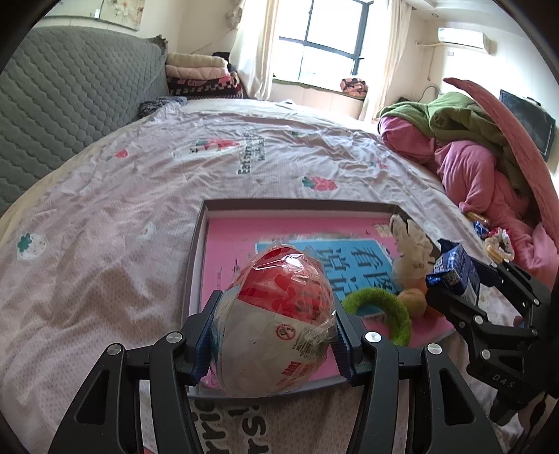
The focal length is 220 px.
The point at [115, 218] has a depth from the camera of 0.235 m.
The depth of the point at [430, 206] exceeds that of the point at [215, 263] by 0.195 m.
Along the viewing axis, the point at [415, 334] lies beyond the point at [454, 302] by 0.062 m.
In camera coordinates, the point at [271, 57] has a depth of 1.806 m.
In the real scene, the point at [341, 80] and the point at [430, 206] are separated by 2.647 m, point to point.
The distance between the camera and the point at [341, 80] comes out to 2.122 m.
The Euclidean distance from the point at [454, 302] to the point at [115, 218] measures 0.375 m.
